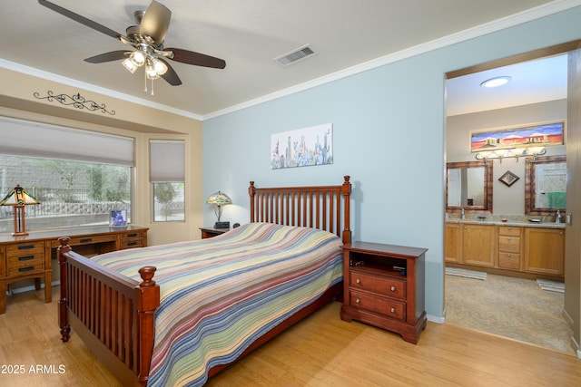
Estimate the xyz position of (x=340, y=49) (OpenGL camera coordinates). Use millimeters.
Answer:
(508, 1455, -2680)

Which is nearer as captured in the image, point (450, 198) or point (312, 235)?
point (312, 235)

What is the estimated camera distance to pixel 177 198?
4754 millimetres

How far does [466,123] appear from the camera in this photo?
4.76 m

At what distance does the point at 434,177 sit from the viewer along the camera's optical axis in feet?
8.39

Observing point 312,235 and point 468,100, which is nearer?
point 312,235

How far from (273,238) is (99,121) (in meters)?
3.11

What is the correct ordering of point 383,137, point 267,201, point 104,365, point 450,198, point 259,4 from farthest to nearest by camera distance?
point 450,198, point 267,201, point 383,137, point 259,4, point 104,365

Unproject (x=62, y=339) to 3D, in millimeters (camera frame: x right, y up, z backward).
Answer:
(-1889, -1209, -2199)

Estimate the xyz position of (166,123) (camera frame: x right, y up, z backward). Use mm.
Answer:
(-2001, 1129, -4293)

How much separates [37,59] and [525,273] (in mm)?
6753

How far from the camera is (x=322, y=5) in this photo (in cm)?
206

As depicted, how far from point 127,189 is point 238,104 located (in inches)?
91.2

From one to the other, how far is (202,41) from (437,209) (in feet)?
9.00

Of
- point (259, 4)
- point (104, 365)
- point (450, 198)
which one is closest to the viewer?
point (104, 365)

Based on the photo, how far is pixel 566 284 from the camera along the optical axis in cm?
246

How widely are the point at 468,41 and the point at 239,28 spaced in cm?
207

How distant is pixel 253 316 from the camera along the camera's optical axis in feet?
6.15

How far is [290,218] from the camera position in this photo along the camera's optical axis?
3549 mm

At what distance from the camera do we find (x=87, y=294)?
190 centimetres

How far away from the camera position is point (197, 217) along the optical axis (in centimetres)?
484

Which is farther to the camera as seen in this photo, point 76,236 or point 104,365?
point 76,236

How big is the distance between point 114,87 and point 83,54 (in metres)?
0.84
